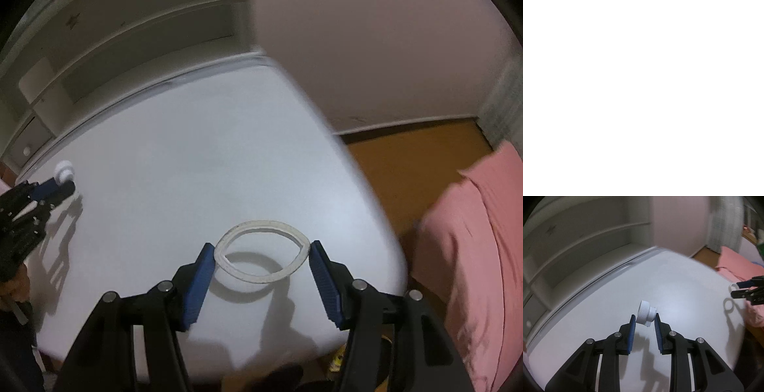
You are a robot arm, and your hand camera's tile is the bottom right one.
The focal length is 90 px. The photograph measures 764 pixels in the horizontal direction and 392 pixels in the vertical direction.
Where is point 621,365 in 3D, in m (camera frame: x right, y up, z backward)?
(-0.035, -0.113, -0.112)

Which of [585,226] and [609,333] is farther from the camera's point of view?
[585,226]

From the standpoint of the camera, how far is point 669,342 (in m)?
0.07

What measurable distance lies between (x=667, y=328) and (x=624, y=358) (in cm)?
9.2

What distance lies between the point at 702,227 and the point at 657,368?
89.72 inches

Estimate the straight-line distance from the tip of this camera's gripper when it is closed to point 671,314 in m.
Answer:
0.07

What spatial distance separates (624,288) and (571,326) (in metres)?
0.16

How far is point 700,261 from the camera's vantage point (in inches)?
60.89

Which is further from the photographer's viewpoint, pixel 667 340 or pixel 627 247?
pixel 627 247

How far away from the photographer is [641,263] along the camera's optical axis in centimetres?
29.4

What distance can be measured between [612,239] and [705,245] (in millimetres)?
3010

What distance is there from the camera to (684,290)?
209 mm

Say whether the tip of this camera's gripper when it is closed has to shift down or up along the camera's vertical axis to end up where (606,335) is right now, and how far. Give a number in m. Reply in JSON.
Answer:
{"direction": "down", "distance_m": 0.040}

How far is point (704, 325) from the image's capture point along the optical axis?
0.477 ft

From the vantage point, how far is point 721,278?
232 millimetres

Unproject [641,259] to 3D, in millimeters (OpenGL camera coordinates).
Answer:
(-9, 122, -314)

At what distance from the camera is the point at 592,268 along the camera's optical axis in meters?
0.30

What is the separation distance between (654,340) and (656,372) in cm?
5.6

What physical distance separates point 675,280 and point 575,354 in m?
0.25

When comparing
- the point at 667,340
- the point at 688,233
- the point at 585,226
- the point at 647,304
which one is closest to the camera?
the point at 667,340

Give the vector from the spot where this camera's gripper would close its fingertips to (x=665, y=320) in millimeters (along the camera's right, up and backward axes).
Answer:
(40, -15, -32)

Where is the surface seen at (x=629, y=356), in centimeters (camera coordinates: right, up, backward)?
(-2.3, -10.0, -12.2)

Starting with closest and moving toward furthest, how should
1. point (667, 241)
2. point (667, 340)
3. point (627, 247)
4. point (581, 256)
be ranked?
1. point (667, 340)
2. point (581, 256)
3. point (627, 247)
4. point (667, 241)

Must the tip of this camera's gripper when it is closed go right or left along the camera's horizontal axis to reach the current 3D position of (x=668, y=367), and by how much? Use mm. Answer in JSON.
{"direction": "right", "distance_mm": 39}

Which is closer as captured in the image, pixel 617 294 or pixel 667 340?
pixel 667 340

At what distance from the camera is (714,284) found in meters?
0.22

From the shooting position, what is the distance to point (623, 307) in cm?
18.8
